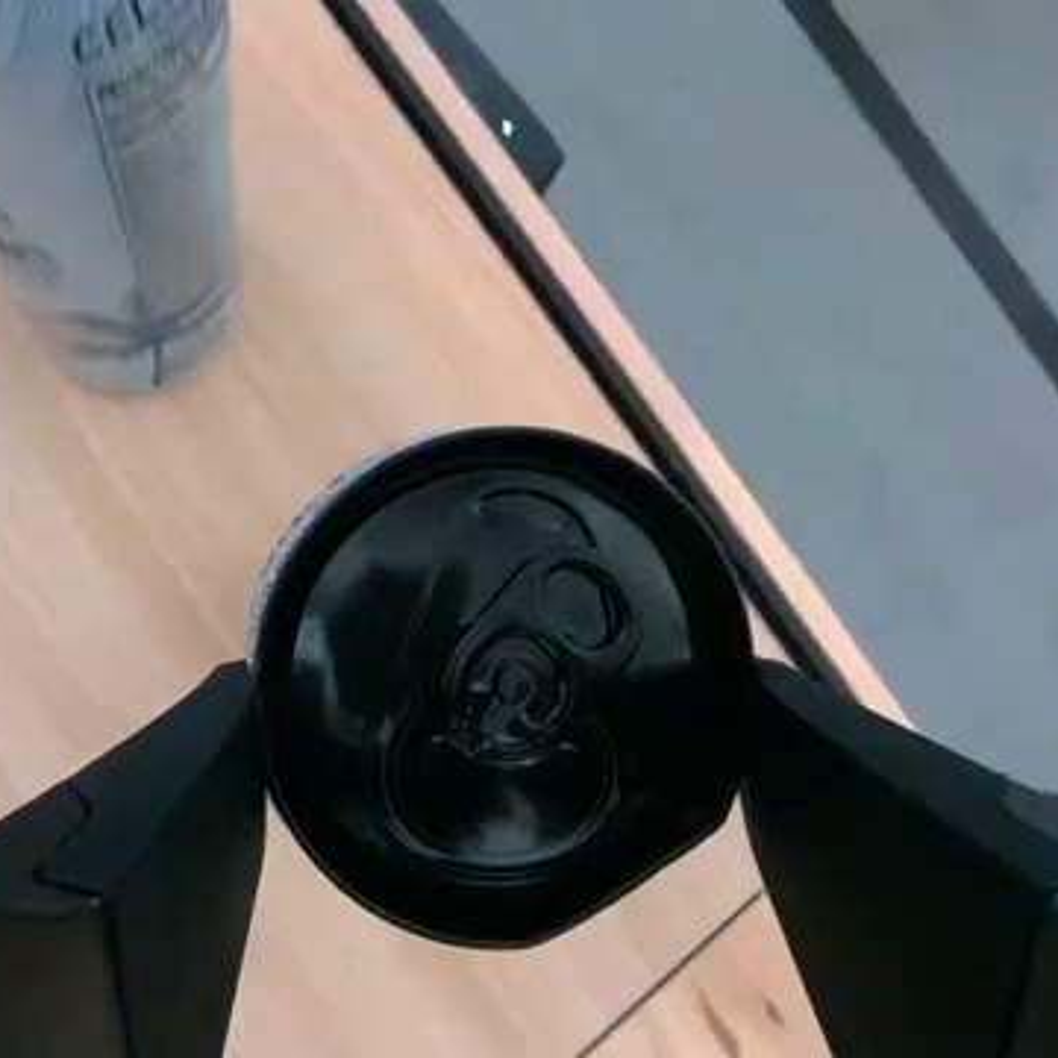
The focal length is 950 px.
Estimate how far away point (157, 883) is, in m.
0.066
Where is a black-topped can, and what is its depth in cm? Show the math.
Pixel: (501, 636)
Edges: (468, 430), (543, 939)
Size in the image = √((543 − 468)² + (939 − 430)²) = 514 px
Actual size ≈ 5.6 cm
Depth = focal length × actual size / size in the image = 950 × 5.6 / 514 = 10.4 cm
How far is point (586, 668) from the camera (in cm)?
10.3
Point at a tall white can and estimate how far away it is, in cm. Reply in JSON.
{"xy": [63, 92], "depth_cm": 12.8}
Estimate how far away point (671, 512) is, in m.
0.105
